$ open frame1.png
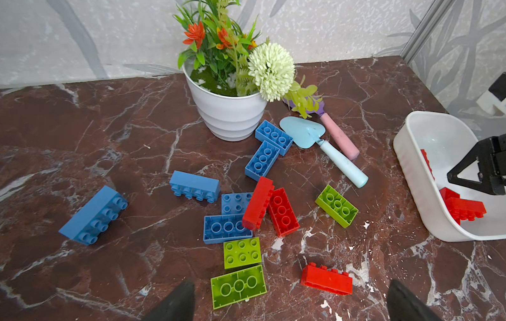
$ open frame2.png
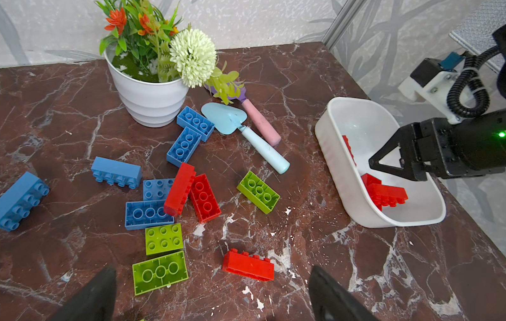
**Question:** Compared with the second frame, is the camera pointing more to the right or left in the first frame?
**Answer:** left

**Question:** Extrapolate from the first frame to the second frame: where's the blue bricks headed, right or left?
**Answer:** left

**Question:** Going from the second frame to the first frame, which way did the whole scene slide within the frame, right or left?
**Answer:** right

